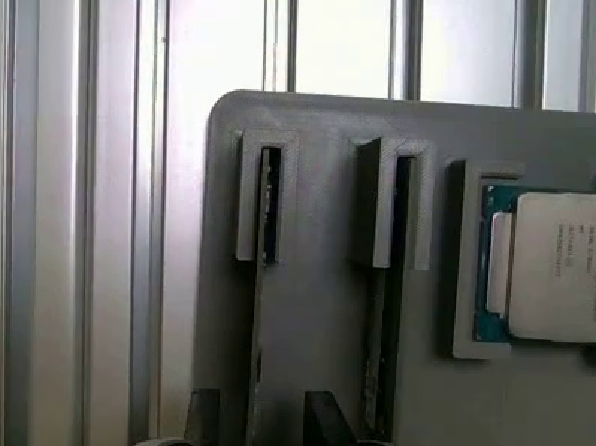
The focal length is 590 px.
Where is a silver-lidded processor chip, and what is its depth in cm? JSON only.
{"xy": [577, 242], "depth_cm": 16.5}
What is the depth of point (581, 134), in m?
0.180
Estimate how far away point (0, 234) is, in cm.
18.4
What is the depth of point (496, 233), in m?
0.166
